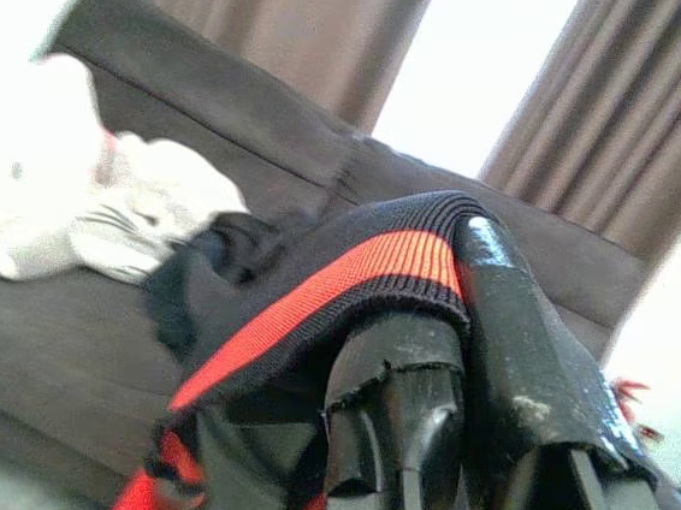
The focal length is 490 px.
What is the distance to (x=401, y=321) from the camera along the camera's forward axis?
62 millimetres

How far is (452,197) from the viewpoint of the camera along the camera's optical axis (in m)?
0.095

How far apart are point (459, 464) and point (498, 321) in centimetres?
1.9

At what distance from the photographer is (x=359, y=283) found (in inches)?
2.80

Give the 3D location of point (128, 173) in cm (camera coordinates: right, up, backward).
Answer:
(-43.1, 16.5, -100.6)

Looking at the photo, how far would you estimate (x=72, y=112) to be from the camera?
3.167ft

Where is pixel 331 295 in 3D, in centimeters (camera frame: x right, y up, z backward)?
(-0.1, -0.6, -7.6)

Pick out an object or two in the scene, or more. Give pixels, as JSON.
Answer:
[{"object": "band", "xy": [355, 271]}]

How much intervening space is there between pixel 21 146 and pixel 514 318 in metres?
0.982

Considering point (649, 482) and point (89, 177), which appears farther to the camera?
point (89, 177)

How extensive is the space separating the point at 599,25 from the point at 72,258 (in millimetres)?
1459

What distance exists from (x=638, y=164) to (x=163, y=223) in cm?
134.1

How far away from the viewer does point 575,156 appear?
142.6 centimetres

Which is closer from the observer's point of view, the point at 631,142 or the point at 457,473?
the point at 457,473

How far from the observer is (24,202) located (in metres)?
0.834

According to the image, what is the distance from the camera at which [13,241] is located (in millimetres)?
816

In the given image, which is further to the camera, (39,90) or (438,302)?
(39,90)

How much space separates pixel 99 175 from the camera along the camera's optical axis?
99.6cm
